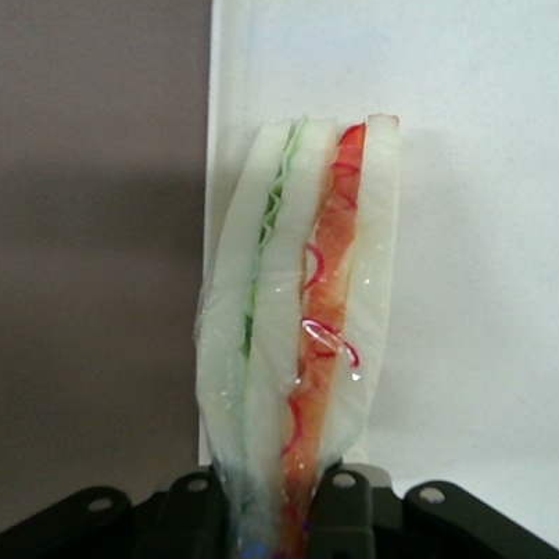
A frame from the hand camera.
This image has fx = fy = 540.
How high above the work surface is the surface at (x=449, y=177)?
approx. 0.0 inches
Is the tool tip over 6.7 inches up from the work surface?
no
